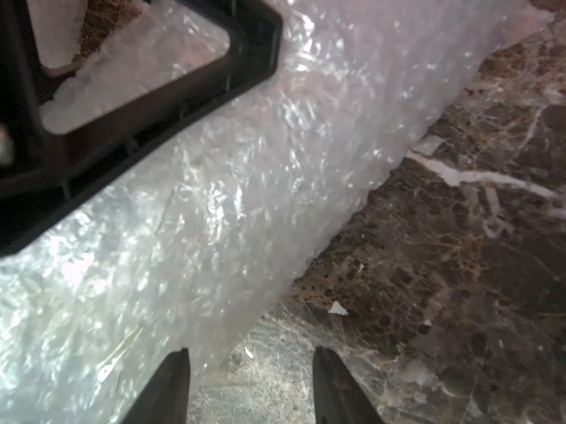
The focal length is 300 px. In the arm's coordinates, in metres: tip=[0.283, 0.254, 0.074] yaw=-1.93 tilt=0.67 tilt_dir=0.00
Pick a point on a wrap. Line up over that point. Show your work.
Wrap: at (193, 223)
Spot straight below the gripper: (279, 322)
Offset right in the image: about -0.009 m
Offset up in the image: about 0.041 m
Image right, in the arm's axes = (cos(yaw), sin(yaw)) = (cos(-1.93), sin(-1.93)) = (-0.352, -0.936)
Image up, in the arm's axes = (-sin(yaw), cos(yaw)) = (0.936, -0.352)
Move = offset right * image right + offset up * image up = -0.009 * (-0.352, -0.936) + 0.041 * (0.936, -0.352) = (0.042, -0.006) m
New position = tip + move = (0.283, 0.254) + (0.042, -0.006) = (0.325, 0.248) m
Distance to move = sqrt(0.042^2 + (-0.006)^2) = 0.042 m
Already lined up (within 0.02 m)? 0.042 >= 0.02, so no
